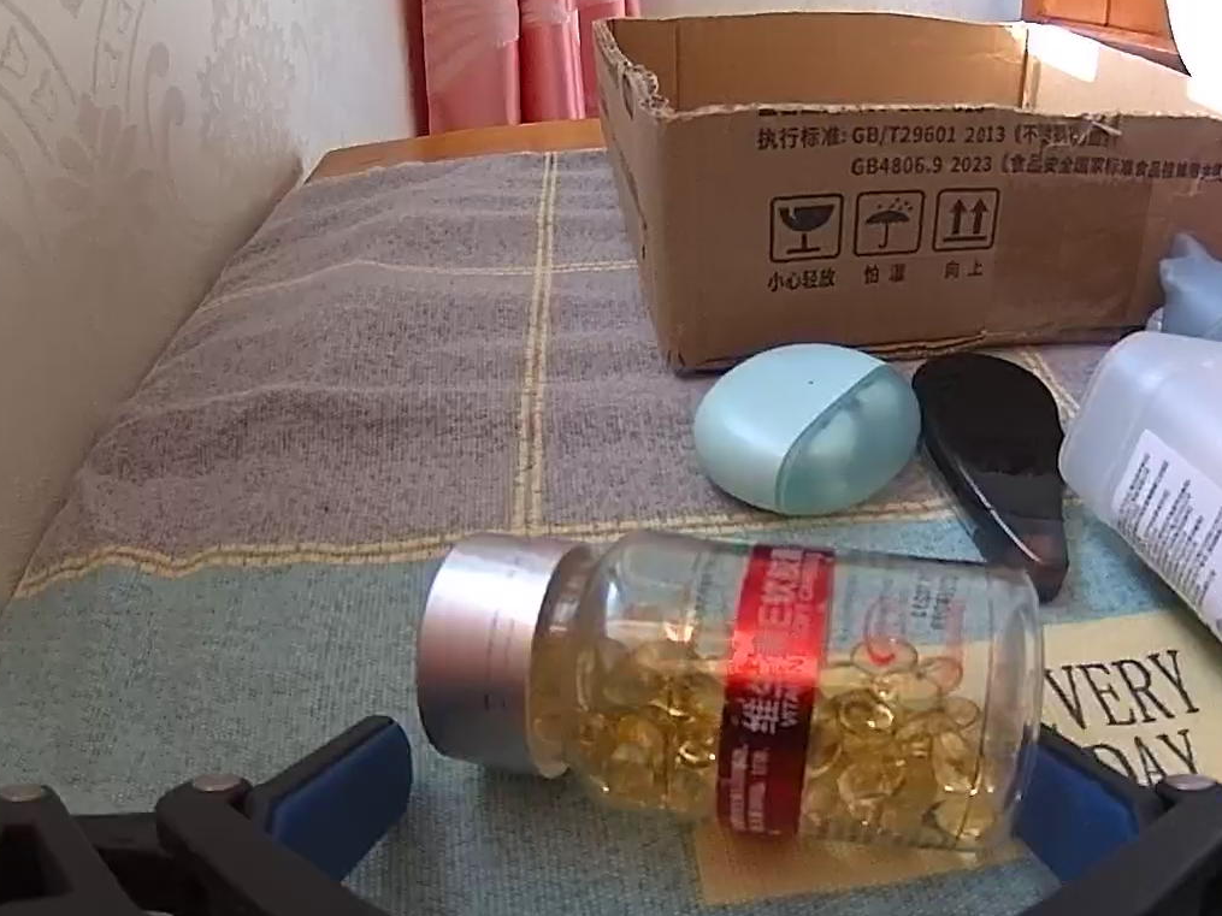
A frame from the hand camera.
In this shot, the vertical image direction of the cardboard box at pixel (898, 185) with respect to the pill bottle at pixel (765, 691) is up.
Compared with the pale green round case at pixel (798, 430), the pill bottle is, in distance from the camera, closer.
The way the pale green round case at pixel (798, 430) must go, vertically in the frame, to land at the pill bottle is down.
versus the cardboard box at pixel (898, 185), the pill bottle in camera depth: closer
